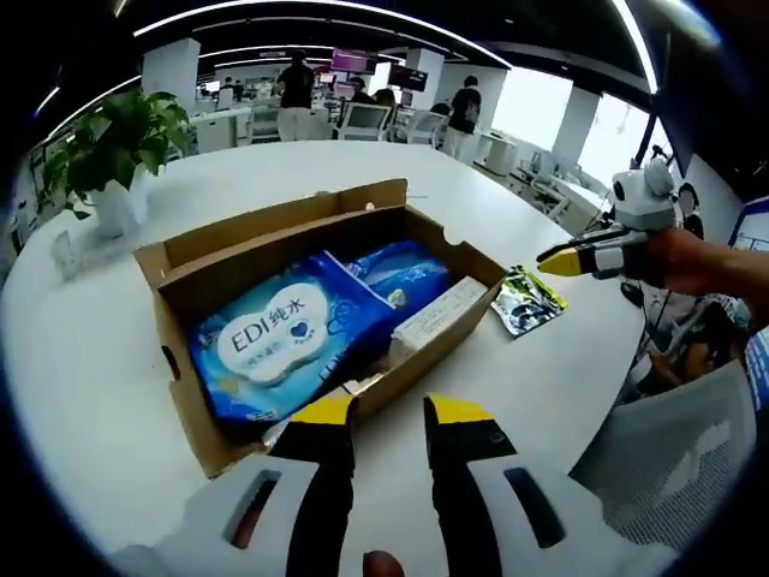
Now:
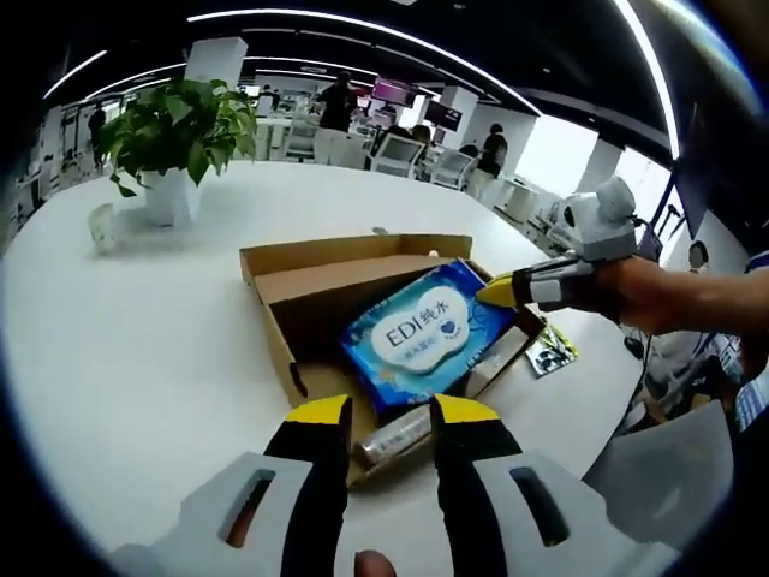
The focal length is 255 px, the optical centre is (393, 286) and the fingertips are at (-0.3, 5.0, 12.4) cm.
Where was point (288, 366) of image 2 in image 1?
[163, 349]
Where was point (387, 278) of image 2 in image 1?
[300, 234]
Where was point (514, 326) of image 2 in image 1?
[467, 276]
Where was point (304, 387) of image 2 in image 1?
[179, 370]
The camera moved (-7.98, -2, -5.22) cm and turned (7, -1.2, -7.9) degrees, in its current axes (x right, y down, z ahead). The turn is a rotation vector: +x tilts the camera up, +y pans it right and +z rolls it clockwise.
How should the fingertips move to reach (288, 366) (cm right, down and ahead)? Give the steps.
Match in image 1: (163, 349)
Lens distortion: too large to triangulate
Depth ≈ 15.8 cm
Right of the camera ≈ -7.2 cm
Down from the camera ≈ 5.4 cm
From the fingertips = (right, down, depth) − fingertips = (-7.2, 5.4, 15.8) − (-0.3, 5.0, 12.4) = (-6.9, 0.4, 3.4) cm
Between the fingers? no
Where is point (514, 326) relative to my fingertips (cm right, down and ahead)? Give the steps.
Match in image 1: (467, 276)
Lens distortion: too large to triangulate
Depth ≈ 31.7 cm
Right of the camera ≈ 16.6 cm
Down from the camera ≈ 5.4 cm
From the fingertips = (right, down, depth) − fingertips = (16.6, 5.4, 31.7) − (-0.3, 5.0, 12.4) = (16.9, 0.4, 19.3) cm
Between the fingers? no
